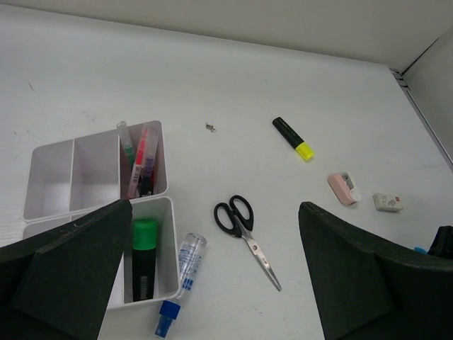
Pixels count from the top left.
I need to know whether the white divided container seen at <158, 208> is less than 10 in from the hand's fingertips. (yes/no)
yes
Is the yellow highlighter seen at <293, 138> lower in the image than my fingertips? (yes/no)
No.
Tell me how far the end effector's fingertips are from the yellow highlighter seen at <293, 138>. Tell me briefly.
16.8 in, roughly.
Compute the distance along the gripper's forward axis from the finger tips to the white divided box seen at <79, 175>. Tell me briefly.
Estimated 5.6 in.
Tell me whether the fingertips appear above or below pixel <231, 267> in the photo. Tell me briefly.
The fingertips appear above pixel <231, 267> in the photo.
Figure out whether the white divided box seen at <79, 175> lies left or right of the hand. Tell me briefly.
left
